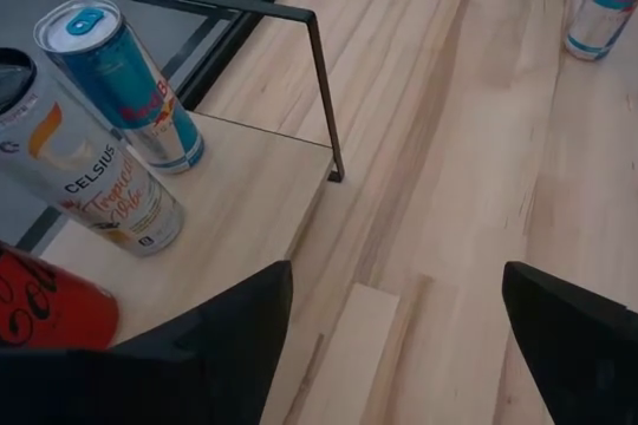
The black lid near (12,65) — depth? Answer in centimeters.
~19.2 cm
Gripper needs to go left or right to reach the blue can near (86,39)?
left
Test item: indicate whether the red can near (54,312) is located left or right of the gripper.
left
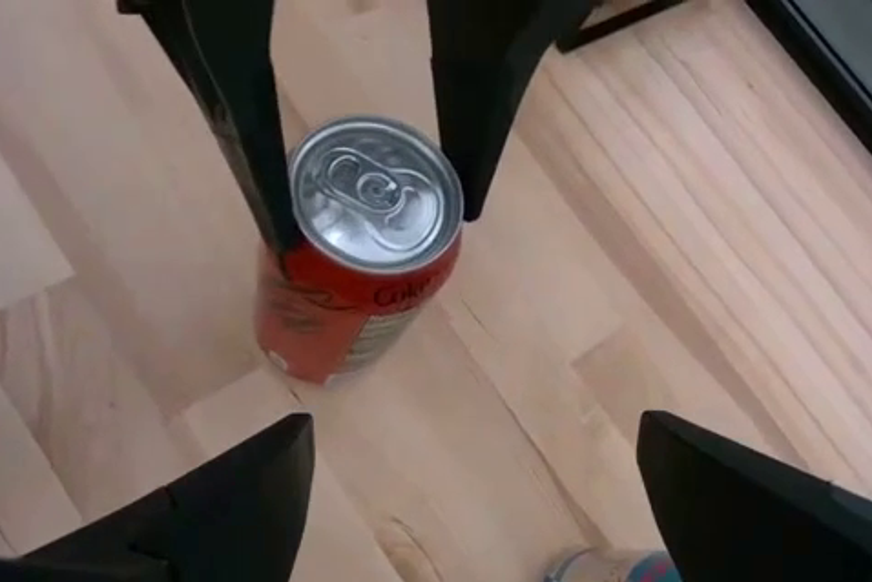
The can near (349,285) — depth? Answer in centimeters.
~17.5 cm
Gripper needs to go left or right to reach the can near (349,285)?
left
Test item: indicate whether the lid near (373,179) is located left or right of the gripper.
left
